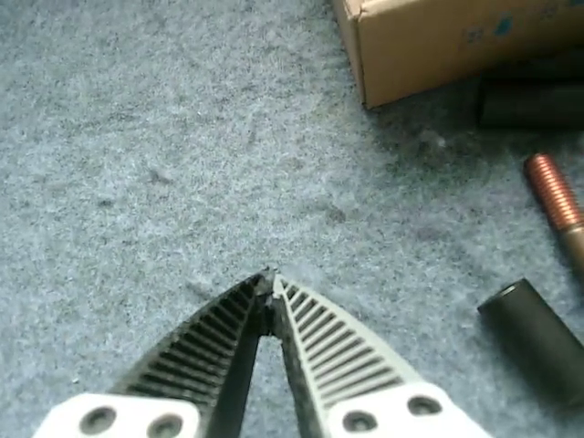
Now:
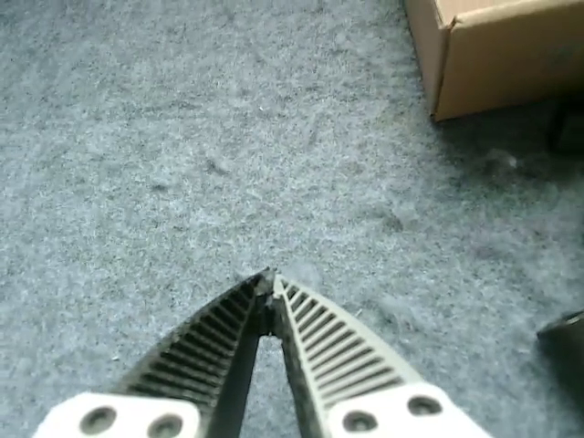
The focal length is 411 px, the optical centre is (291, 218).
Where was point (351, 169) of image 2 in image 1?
[292, 165]
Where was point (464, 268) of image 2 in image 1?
[406, 252]
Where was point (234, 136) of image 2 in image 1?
[174, 143]
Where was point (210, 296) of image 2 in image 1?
[164, 307]
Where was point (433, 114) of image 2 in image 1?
[364, 102]
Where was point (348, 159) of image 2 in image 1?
[287, 155]
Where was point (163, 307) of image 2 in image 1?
[119, 324]
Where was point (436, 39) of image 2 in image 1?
[350, 29]
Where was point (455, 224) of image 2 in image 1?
[395, 209]
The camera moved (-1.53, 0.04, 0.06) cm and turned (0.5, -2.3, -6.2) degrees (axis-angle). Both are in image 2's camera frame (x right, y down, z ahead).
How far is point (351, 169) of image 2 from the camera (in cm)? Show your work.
In image 1: (292, 165)
Lens distortion: small
Without the rotation = (292, 165) rotated by (-0.5, 2.3, 6.2) degrees = (314, 170)
Shift in x = 314 − 351 = -37 px
Pixels from centre = 314 − 291 = 23 px
Depth = (focal length × move right − pixels from centre × move ahead) ÷ shift = (411 × (-1.53) − 23 × 0.06) ÷ (-37) = (-628.83 − 1.38) ÷ (-37) = -630.21 ÷ (-37) = 17.0 cm
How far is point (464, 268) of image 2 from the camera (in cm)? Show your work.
In image 1: (406, 252)
Lens distortion: small
Without the rotation = (406, 252) rotated by (-0.5, 2.3, 6.2) degrees = (419, 269)
Shift in x = 419 − 464 = -45 px
Pixels from centre = 419 − 291 = 128 px
Depth = (focal length × move right − pixels from centre × move ahead) ÷ shift = (411 × (-1.53) − 128 × 0.06) ÷ (-45) = (-628.83 − 7.68) ÷ (-45) = -636.51 ÷ (-45) = 14.1 cm
